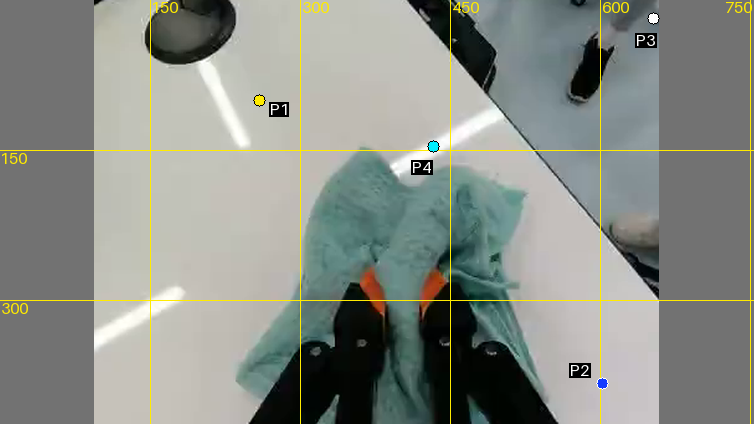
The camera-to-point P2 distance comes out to 178 mm.
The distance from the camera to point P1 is 272 mm.
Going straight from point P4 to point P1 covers 157 mm.
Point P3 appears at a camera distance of 1197 mm.
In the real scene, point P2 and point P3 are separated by 1746 mm, point to point.
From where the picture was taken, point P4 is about 243 mm away.
